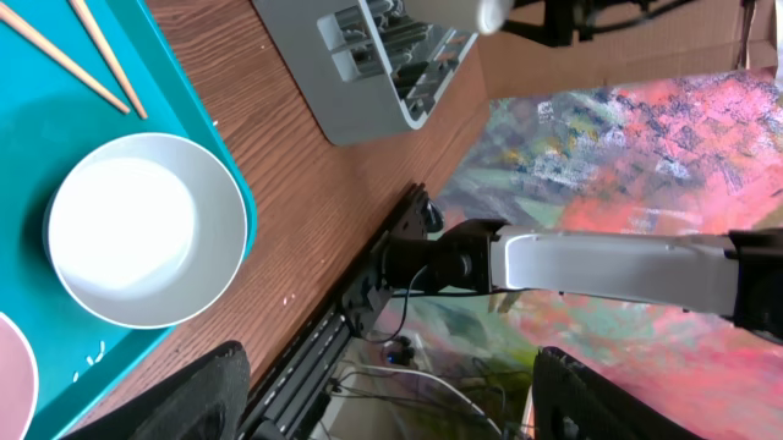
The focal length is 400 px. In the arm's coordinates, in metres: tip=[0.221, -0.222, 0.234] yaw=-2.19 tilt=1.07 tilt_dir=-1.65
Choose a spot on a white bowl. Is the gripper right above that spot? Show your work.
White bowl: pixel (148, 226)
Spot straight below the gripper: (33, 278)
Gap right in the picture ≈ 0.062 m
Gap up in the picture ≈ 0.031 m
Picture right, in the arm's axes = (cos(yaw), sin(yaw)) = (cos(-2.19), sin(-2.19)) = (-0.580, -0.814)
Picture up, in the arm's axes = (-sin(yaw), cos(yaw)) = (0.814, -0.580)
Move = gap right × picture right + gap up × picture up = 0.062 × (-0.580, -0.814) + 0.031 × (0.814, -0.580) = (-0.011, -0.068) m
Goal = tip + move = (0.221, -0.222) + (-0.011, -0.068) = (0.210, -0.290) m
Distance to move = √((-0.011)² + (-0.068)²) = 0.069 m
Lined up (within 0.02 m)? 0.069 ≥ 0.02, so no
